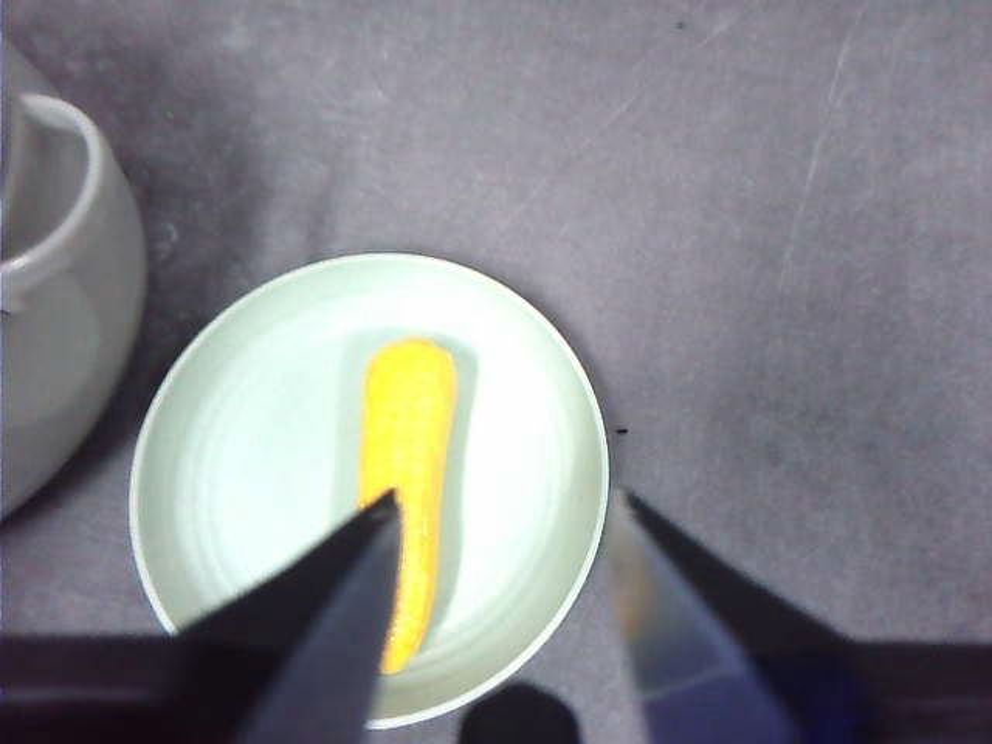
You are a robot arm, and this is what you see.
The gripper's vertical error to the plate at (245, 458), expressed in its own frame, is 8.0 cm down.
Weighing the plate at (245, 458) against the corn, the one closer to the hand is the corn.
